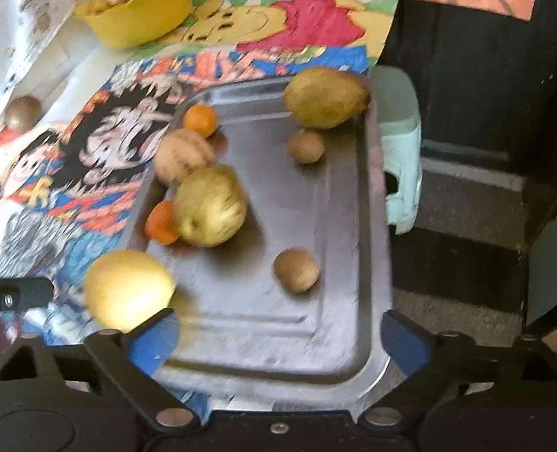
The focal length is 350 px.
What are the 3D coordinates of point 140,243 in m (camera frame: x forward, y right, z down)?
(0.272, -0.112, 0.014)

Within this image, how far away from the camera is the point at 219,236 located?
0.23 m

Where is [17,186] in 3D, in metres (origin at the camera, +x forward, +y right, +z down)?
(0.361, -0.332, -0.051)

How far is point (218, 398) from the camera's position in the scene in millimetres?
200

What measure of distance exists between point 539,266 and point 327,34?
29.77 inches

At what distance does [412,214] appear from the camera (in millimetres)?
896

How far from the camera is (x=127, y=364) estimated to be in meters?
0.07

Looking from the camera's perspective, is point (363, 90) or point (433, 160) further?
point (433, 160)

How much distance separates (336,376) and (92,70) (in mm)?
576

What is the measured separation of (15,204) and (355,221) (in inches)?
14.71

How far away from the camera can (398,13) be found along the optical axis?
694 mm

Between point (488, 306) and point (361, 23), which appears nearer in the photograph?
point (361, 23)

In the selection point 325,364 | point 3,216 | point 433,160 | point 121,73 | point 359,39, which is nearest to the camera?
point 325,364

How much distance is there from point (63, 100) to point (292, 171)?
0.42 metres

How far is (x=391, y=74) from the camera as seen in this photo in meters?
0.77

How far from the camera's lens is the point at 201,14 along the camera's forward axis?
0.53 meters

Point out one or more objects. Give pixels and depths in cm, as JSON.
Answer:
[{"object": "large yellow fruit", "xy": [129, 289], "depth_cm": 20.6}, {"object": "steel tray", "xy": [323, 211], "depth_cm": 26.1}, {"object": "pale green stool", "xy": [399, 167], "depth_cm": 76.1}, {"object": "small brown fruit", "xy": [296, 270], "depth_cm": 21.7}]

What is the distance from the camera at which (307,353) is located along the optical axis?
0.674 feet
